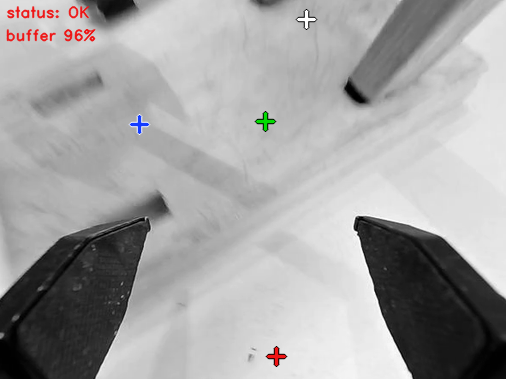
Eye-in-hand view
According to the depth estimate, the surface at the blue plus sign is 15.7cm from the camera.
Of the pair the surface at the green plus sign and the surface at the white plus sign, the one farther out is the surface at the white plus sign.
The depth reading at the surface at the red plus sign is 11.2cm.
